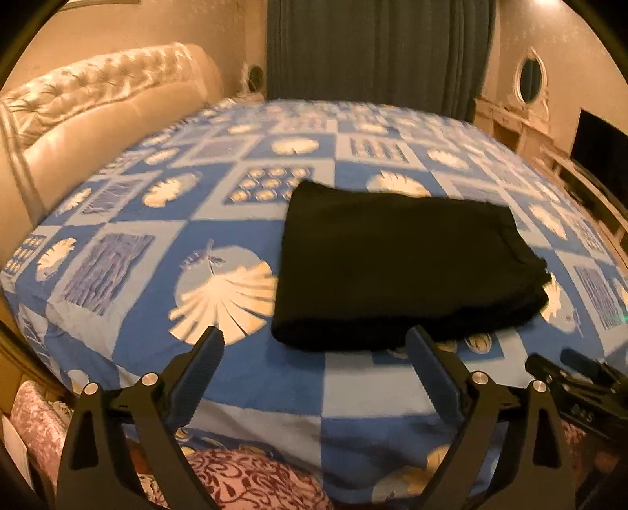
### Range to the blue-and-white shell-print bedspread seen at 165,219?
35.0 cm.

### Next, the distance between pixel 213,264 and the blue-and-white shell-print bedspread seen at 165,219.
17.3 cm.

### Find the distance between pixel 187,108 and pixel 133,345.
145.2 cm.

